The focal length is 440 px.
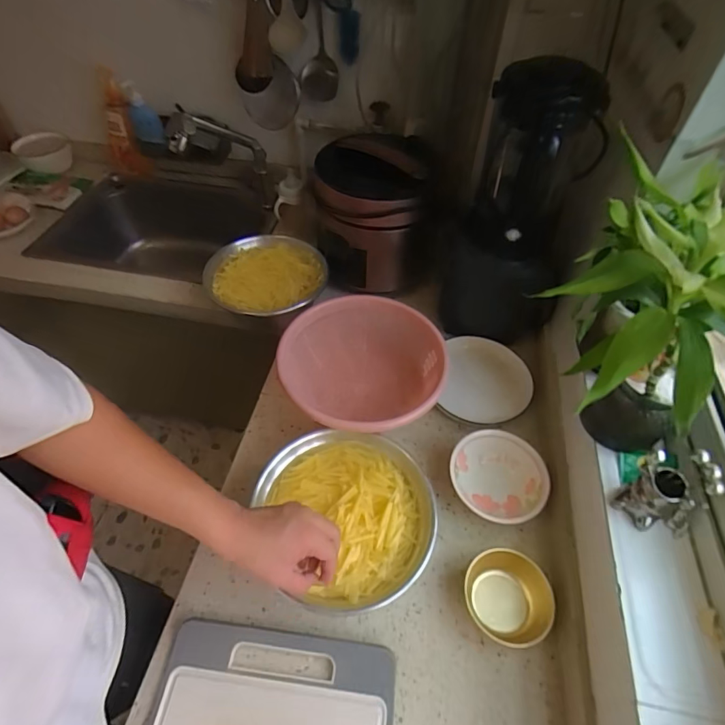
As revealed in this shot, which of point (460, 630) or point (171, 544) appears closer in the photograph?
point (460, 630)

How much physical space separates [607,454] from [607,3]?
2.324 feet

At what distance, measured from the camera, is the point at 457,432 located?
0.785 meters

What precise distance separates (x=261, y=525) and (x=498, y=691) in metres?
0.375

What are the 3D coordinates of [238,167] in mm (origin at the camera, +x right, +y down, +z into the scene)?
(-332, -522, 1174)

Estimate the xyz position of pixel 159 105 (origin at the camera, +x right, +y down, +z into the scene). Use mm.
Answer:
(-523, -661, 1125)

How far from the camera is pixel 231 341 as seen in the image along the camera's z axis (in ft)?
3.342

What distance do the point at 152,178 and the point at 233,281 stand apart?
618 mm

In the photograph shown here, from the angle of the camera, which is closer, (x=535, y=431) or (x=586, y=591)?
(x=586, y=591)

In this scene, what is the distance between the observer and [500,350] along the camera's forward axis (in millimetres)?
881

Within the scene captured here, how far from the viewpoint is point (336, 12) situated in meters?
0.885

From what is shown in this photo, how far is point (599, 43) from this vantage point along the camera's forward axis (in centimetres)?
77.4

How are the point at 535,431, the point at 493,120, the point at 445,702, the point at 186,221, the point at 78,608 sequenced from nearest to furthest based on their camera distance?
1. the point at 78,608
2. the point at 445,702
3. the point at 493,120
4. the point at 535,431
5. the point at 186,221

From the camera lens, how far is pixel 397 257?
0.900m

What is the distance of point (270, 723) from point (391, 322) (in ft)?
2.038

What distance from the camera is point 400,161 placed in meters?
0.848

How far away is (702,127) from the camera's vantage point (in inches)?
19.93

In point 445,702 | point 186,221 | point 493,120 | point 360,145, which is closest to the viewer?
point 445,702

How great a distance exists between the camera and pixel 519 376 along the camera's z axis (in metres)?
0.889

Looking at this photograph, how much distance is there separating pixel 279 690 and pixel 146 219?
1268 millimetres

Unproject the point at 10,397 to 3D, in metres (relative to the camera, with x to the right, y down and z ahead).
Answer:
(-0.259, 0.026, 0.323)

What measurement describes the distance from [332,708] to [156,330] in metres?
0.834
